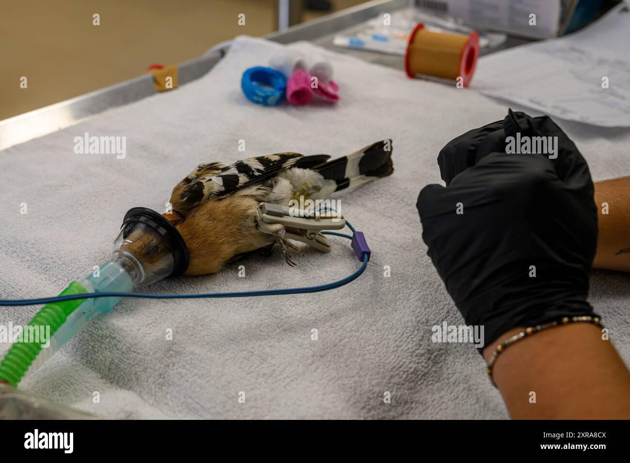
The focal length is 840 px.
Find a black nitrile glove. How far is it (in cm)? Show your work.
Location: (512, 227)
Opposite edges: (499, 121), (522, 326)
Size in pixels = √((522 - 499)² + (326 - 121)²) = 206 px
Actual size ≈ 11.5 cm
Distance = focal length · actual size / size in pixels = 840 · 11.5 / 206 = 46.9 cm
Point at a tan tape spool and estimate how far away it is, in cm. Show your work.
Location: (441, 54)
Opposite edges: (406, 51), (476, 58)
Size in pixels = √((476 - 406)² + (58 - 51)²) = 70 px
Actual size ≈ 6.7 cm
Distance = focal length · actual size / size in pixels = 840 · 6.7 / 70 = 80.4 cm
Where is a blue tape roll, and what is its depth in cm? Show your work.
Location: (263, 85)
Opposite edges: (241, 79), (284, 92)
Size in pixels = √((284 - 241)² + (92 - 79)²) = 45 px
Actual size ≈ 4.0 cm
Distance = focal length · actual size / size in pixels = 840 · 4.0 / 45 = 74.7 cm
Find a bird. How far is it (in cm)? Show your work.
Location: (255, 182)
Opposite edges: (180, 232), (391, 148)
Size in pixels = √((391 - 180)² + (232 - 148)²) = 227 px
Actual size ≈ 14.6 cm
Distance = focal length · actual size / size in pixels = 840 · 14.6 / 227 = 54.0 cm
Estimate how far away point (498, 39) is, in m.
0.938
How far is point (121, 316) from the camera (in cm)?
50.9
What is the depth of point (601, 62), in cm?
85.9
